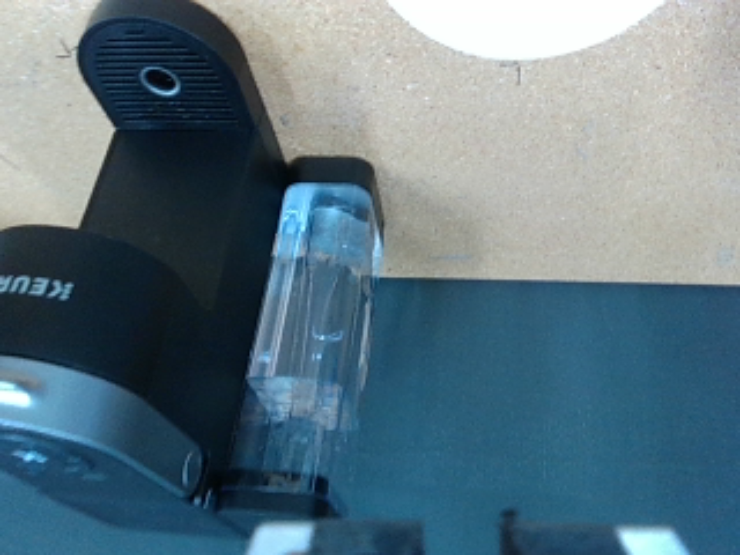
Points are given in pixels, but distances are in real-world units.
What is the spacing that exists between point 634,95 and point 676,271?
26.0 centimetres

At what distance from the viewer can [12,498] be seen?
0.725m

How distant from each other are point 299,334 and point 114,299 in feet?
0.621

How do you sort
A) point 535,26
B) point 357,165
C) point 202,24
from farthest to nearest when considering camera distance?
point 357,165 > point 202,24 > point 535,26

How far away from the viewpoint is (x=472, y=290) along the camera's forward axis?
2.530ft

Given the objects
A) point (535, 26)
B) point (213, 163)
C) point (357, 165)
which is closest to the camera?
point (535, 26)

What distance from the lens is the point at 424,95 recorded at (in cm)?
54.4

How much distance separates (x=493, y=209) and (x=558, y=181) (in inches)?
2.72

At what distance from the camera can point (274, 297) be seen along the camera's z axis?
57.0cm

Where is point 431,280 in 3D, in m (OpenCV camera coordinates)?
(0.055, 0.005, 0.784)

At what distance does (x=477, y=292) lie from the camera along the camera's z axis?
76.9 cm

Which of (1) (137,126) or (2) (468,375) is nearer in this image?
(1) (137,126)

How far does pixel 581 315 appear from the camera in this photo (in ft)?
2.428

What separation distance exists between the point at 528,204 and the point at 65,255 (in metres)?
0.409

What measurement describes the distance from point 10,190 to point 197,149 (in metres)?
0.291

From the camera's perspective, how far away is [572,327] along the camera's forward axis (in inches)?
28.96

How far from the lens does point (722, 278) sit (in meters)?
0.721

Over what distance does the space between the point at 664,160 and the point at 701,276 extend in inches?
7.70

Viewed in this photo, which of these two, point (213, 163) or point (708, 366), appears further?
point (708, 366)

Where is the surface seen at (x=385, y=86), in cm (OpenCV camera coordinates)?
(0.2, -14.4, 54.0)

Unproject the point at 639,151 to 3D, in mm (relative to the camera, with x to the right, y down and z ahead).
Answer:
(207, -100, 573)

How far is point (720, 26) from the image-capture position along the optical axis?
18.19 inches

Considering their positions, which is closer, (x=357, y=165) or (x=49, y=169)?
(x=357, y=165)
